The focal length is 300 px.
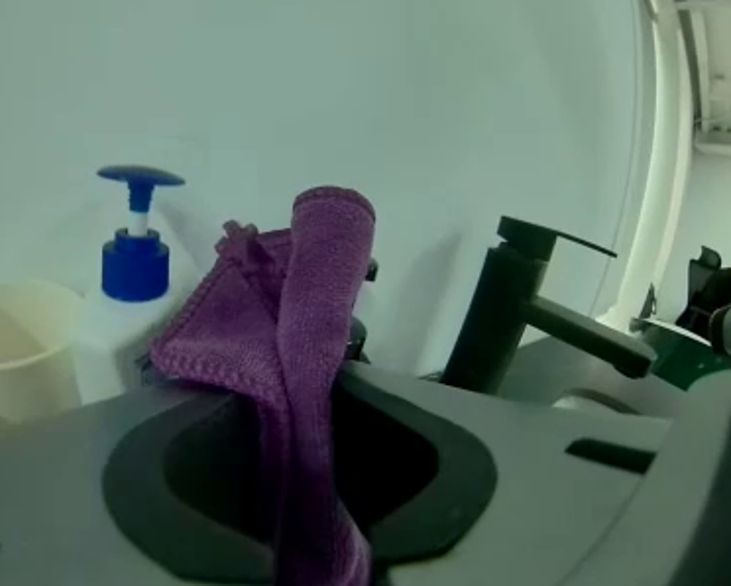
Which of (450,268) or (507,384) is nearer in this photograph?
(450,268)

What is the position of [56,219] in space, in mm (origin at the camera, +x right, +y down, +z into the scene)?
(-168, -31, 103)

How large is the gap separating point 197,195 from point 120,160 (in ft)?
0.161

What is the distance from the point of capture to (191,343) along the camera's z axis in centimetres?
8.5

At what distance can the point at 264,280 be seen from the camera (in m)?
0.097

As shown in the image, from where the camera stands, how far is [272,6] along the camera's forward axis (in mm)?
116

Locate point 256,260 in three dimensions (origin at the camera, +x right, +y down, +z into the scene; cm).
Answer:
(-3.6, -1.0, 9.4)

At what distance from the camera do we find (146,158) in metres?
0.119

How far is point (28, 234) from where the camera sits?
0.097 m

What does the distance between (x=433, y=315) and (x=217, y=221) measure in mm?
232

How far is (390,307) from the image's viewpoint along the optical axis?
0.278 metres

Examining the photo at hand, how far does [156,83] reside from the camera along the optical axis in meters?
0.103

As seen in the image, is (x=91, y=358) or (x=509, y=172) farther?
(x=509, y=172)

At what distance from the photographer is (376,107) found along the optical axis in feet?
0.605

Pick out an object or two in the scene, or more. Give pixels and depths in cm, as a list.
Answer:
- cloth [303, 341]: 9.3 cm
- blue pump [132, 262]: 9.5 cm

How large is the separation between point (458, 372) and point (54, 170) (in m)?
0.342

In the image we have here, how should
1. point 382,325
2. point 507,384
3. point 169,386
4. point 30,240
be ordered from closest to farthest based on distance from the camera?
point 169,386, point 30,240, point 382,325, point 507,384

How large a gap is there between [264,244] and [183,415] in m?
0.057
